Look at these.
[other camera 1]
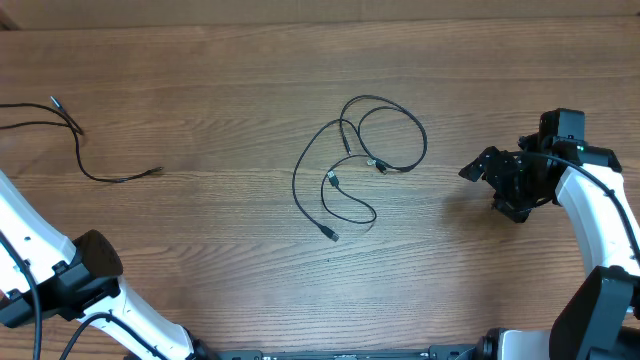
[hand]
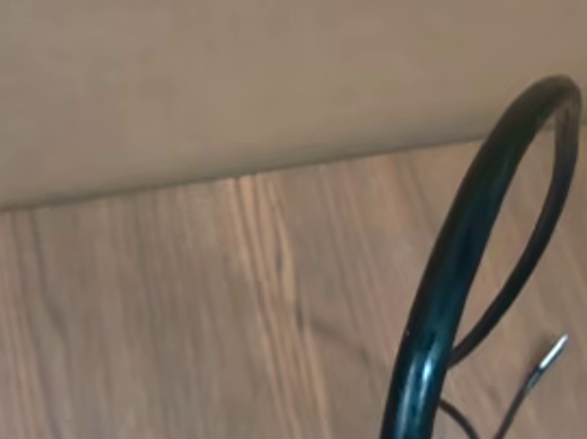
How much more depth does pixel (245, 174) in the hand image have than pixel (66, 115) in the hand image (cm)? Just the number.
10.8
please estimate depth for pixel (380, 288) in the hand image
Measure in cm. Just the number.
52.2
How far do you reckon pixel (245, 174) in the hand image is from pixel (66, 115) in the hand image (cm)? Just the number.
14.9
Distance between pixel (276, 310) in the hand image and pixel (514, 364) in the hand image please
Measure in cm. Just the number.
18.1
